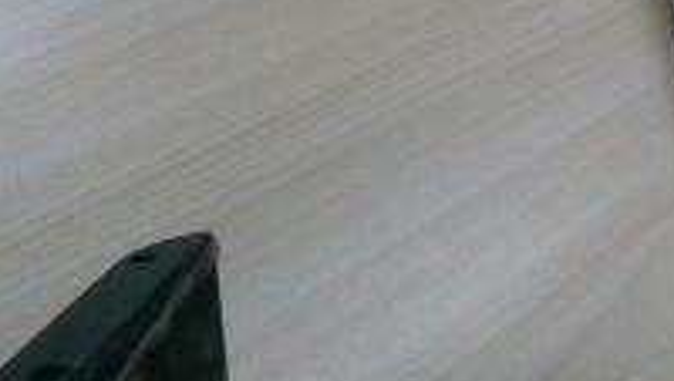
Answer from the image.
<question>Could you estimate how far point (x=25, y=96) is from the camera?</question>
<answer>16.9 centimetres.</answer>
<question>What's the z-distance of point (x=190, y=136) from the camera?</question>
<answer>16.4 centimetres, roughly.</answer>
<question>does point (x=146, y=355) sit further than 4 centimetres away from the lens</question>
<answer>Yes.</answer>
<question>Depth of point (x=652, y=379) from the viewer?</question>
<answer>Around 13.2 centimetres.</answer>
